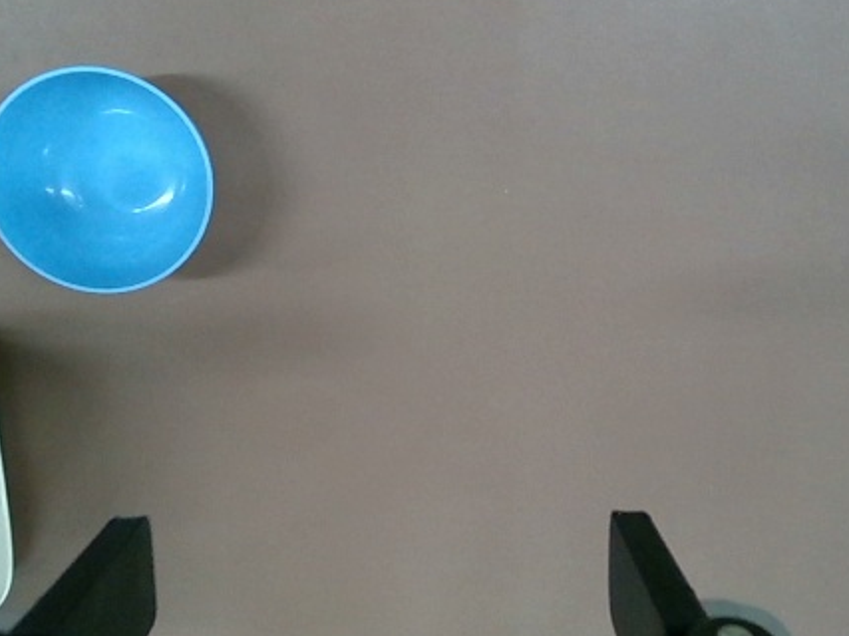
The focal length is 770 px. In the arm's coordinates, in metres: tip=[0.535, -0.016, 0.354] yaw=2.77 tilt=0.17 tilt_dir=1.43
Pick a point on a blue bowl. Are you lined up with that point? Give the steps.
Blue bowl: at (94, 167)
Spot straight below the gripper: (396, 197)
Offset right in the image ≈ -0.191 m
Offset up in the image ≈ 0.028 m
Image right, in the arm's axes = (cos(yaw), sin(yaw)) = (cos(2.77), sin(2.77)) = (-0.932, 0.363)
Image up, in the arm's axes = (-sin(yaw), cos(yaw)) = (-0.363, -0.932)
Move = offset right × image right + offset up × image up = -0.191 × (-0.932, 0.363) + 0.028 × (-0.363, -0.932) = (0.168, -0.095) m
Target = tip + move = (0.535, -0.016) + (0.168, -0.095) = (0.703, -0.111) m
Length of the move = √(0.168² + (-0.095)²) = 0.193 m
Lined up (within 0.02 m)? 0.193 ≥ 0.02, so no
